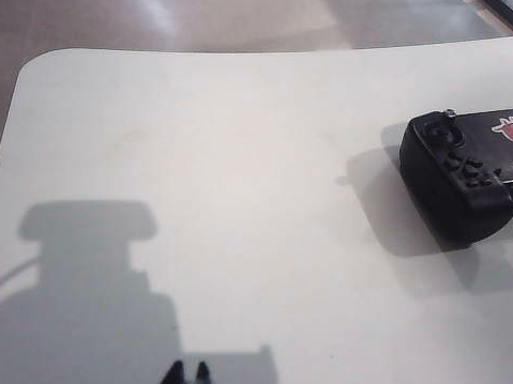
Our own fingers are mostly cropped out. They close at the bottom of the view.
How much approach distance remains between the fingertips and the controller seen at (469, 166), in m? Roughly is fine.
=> 0.24 m
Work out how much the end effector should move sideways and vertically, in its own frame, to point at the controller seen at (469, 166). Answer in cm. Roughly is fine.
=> right by 17 cm / down by 7 cm
